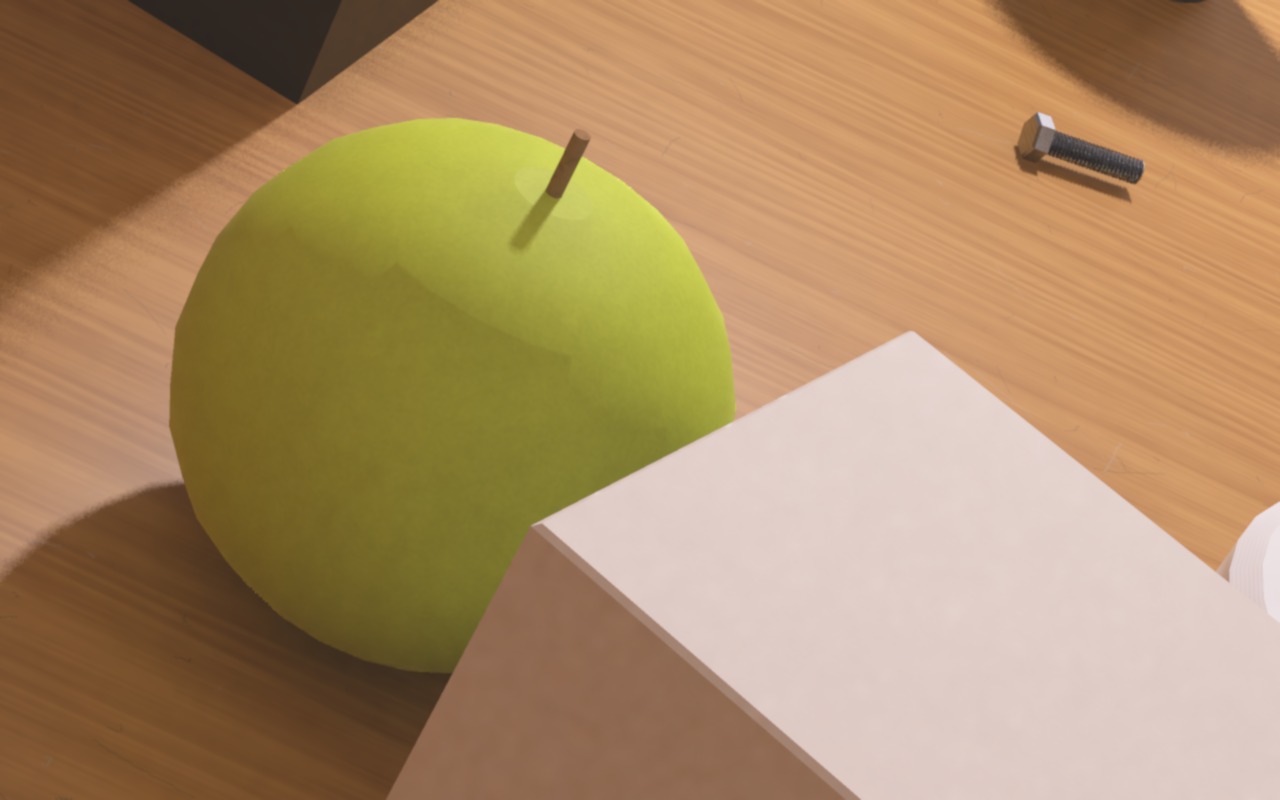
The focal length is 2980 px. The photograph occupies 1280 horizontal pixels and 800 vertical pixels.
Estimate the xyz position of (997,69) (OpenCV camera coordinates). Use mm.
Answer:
(83, -77, 694)

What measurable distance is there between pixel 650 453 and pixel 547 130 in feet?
0.62

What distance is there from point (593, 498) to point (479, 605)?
5.8cm

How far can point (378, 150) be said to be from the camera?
415mm

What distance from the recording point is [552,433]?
0.40 meters

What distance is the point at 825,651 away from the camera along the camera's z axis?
347mm

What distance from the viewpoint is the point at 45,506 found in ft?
1.43

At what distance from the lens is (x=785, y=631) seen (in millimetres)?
347

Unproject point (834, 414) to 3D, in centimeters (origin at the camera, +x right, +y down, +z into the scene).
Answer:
(2.5, 0.2, 38.8)

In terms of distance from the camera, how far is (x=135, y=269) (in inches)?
19.34

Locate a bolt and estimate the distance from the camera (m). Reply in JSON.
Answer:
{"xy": [1075, 151], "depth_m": 0.663}

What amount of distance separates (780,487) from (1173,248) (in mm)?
310

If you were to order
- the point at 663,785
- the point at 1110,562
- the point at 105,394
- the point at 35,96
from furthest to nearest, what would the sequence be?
the point at 35,96 > the point at 105,394 > the point at 1110,562 > the point at 663,785

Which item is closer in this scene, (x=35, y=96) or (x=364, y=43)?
(x=35, y=96)

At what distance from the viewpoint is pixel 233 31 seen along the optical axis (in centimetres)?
55.1

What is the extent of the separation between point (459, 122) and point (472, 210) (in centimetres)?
2.8

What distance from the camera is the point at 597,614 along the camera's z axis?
34.1 centimetres

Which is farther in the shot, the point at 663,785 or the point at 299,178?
the point at 299,178
